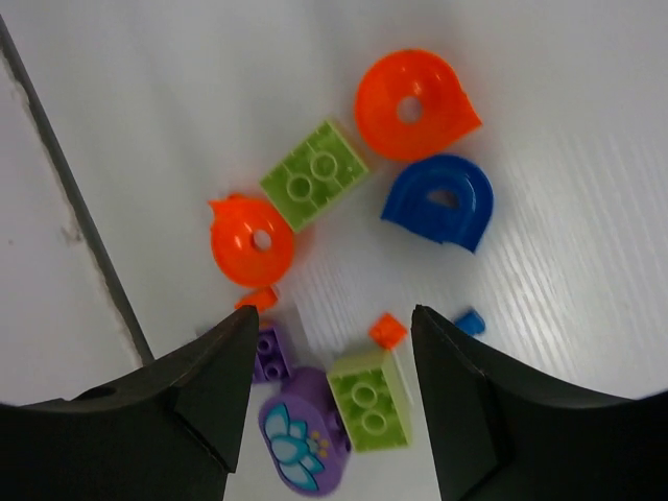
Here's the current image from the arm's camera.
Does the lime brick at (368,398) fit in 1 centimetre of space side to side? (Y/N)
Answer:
N
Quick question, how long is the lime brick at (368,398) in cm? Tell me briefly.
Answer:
Roughly 5.2 centimetres at its longest.
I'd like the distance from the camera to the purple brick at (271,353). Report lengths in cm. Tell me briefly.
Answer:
Looks like 22.6 centimetres.
